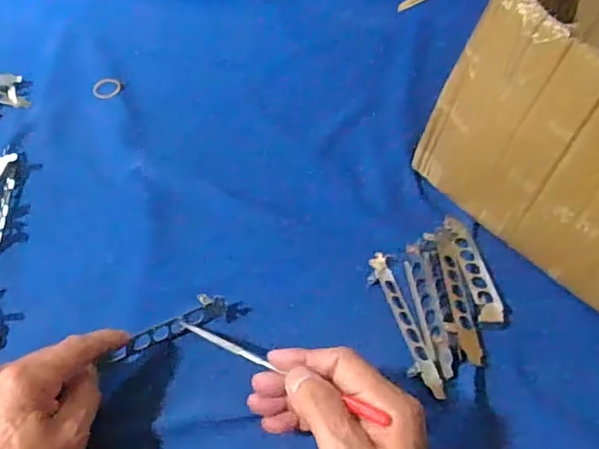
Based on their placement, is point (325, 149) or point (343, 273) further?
point (325, 149)

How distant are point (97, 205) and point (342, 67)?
1.115 feet

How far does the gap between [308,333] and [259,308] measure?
0.042m

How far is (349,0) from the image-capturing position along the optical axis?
806 mm

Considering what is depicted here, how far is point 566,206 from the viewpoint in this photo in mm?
483

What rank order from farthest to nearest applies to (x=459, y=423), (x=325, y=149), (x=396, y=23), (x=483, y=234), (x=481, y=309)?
1. (x=396, y=23)
2. (x=325, y=149)
3. (x=483, y=234)
4. (x=481, y=309)
5. (x=459, y=423)

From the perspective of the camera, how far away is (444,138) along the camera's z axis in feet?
1.798

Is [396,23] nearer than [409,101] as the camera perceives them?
No

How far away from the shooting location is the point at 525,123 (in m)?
0.470

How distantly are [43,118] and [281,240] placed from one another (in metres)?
0.281

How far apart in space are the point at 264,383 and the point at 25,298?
20.6 centimetres

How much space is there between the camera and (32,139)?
552 millimetres

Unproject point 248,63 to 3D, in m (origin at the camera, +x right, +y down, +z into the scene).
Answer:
(-0.062, -0.189, 0.693)

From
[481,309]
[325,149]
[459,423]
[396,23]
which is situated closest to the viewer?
[459,423]

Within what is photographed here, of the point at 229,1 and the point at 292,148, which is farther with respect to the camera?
the point at 229,1

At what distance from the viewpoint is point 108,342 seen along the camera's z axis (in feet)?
1.231

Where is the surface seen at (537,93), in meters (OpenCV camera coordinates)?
(0.167, -0.094, 0.451)

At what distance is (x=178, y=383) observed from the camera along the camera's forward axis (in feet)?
1.335

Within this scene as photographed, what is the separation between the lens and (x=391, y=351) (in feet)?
1.494

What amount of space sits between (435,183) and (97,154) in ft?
1.062

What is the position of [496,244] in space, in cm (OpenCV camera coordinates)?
(16.5, 1.7, 53.7)

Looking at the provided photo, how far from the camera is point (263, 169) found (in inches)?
22.41

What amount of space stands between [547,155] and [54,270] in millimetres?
391
